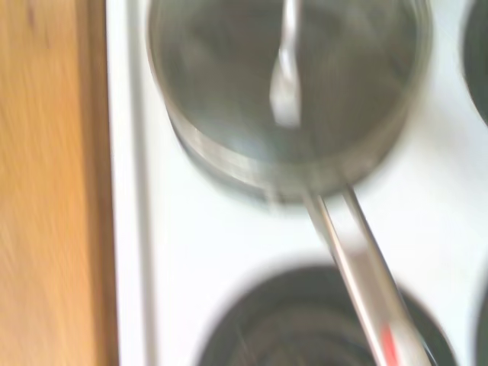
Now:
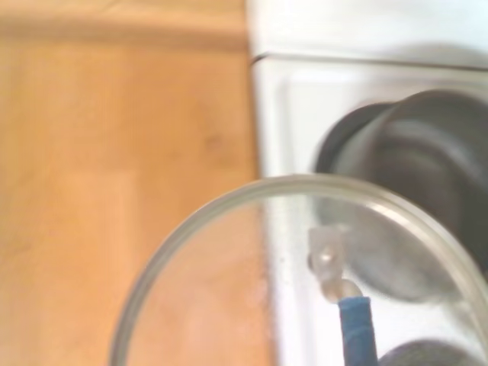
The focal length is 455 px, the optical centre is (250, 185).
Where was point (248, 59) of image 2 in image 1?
out of view
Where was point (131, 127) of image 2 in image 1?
out of view
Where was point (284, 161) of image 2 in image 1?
[136, 82]
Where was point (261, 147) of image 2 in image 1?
[107, 69]
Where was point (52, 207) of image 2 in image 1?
out of view
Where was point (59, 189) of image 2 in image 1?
out of view
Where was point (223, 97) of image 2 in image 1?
[55, 16]
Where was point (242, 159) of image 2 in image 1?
[77, 83]
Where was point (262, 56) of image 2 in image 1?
out of view
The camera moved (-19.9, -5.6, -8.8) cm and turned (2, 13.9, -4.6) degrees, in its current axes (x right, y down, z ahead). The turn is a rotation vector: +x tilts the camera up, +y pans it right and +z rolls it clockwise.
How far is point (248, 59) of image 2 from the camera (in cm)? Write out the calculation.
Match in image 1: out of view, so can't triangulate
Estimated depth ≈ 42.3 cm
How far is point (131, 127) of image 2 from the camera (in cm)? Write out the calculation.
Match in image 1: out of view, so can't triangulate
Estimated depth ≈ 38.1 cm
